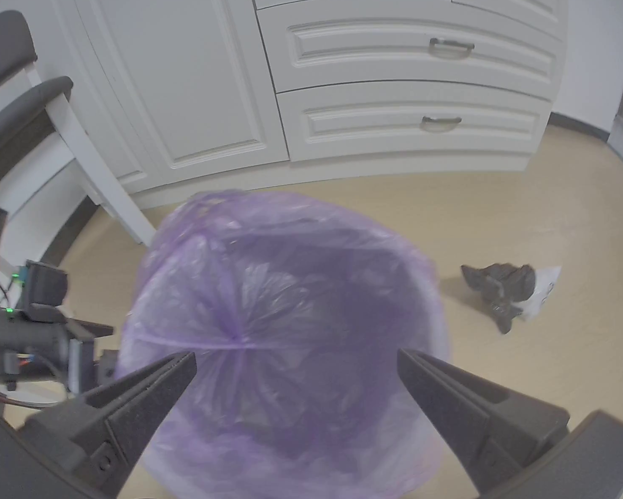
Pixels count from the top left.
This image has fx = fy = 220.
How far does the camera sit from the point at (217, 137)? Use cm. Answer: Estimated at 49.1 centimeters.
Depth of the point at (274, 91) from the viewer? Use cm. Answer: Estimated at 41.8 centimeters.
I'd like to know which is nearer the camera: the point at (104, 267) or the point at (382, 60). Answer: The point at (382, 60).
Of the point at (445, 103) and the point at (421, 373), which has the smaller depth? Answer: That's the point at (421, 373).
